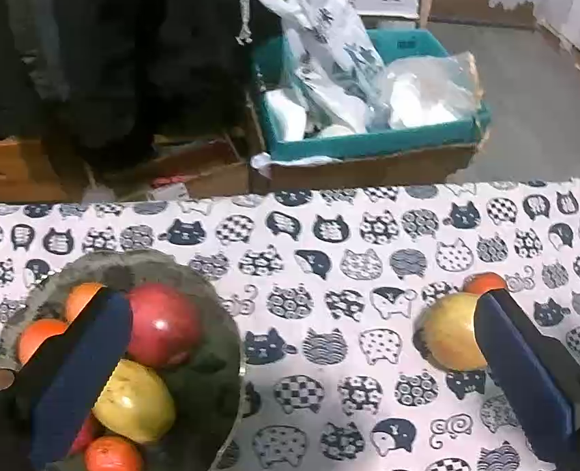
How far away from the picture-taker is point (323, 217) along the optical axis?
1.412 ft

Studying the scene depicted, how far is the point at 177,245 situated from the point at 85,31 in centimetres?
31.0

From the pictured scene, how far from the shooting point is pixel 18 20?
0.443 m

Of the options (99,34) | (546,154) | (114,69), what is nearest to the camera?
(99,34)

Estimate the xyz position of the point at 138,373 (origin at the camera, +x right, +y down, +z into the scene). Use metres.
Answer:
(-0.114, 0.109, 0.295)

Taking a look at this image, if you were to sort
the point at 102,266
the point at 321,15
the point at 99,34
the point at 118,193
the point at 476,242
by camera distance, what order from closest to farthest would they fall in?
the point at 102,266
the point at 476,242
the point at 99,34
the point at 321,15
the point at 118,193

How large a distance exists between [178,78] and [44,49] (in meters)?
0.226

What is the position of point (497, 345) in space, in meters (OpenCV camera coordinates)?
(0.052, 0.030, 0.096)

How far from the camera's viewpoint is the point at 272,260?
39.1 centimetres

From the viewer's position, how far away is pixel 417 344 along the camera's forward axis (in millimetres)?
364

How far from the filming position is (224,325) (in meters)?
0.339

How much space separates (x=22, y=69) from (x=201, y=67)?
0.293m

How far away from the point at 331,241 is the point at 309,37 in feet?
0.967

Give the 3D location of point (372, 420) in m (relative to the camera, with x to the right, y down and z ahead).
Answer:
(0.066, 0.155, 0.320)

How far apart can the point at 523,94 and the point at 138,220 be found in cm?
134.2

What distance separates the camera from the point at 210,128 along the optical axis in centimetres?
80.9

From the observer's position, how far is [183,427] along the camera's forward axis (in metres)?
0.315

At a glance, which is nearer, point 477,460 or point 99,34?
point 477,460

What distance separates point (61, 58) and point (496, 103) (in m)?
1.227

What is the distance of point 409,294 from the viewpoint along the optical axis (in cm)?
39.6

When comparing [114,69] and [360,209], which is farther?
[114,69]

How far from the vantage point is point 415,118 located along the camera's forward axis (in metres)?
0.582

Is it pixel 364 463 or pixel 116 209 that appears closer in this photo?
pixel 364 463
